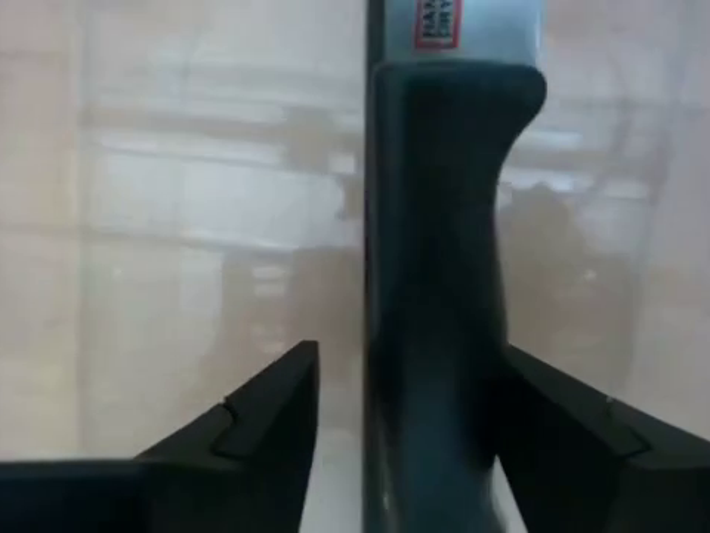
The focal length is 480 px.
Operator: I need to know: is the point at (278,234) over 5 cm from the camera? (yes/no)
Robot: yes
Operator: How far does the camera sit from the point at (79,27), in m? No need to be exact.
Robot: 0.11
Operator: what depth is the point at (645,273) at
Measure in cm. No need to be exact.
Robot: 11
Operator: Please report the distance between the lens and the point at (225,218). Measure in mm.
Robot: 117
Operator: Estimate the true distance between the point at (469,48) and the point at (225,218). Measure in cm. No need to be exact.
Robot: 7
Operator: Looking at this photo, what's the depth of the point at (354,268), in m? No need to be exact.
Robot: 0.12
